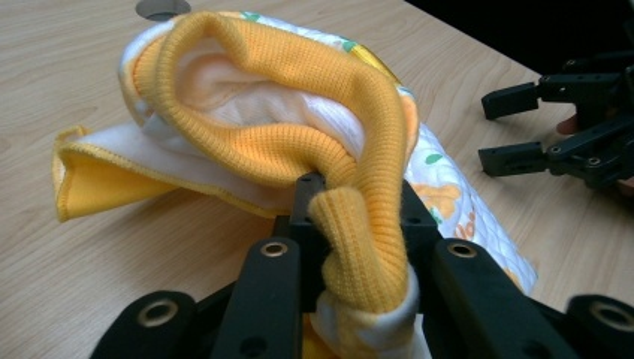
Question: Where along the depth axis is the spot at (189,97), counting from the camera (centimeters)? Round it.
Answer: Maybe 9 centimeters.

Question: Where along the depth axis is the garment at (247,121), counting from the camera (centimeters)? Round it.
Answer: Maybe 10 centimeters.

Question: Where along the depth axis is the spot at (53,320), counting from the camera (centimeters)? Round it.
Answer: Maybe 15 centimeters.

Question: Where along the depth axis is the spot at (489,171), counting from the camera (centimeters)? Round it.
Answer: Maybe 24 centimeters.

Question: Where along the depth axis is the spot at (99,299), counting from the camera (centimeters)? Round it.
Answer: Maybe 16 centimeters.

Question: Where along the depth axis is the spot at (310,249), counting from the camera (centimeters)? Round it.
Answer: Maybe 8 centimeters.

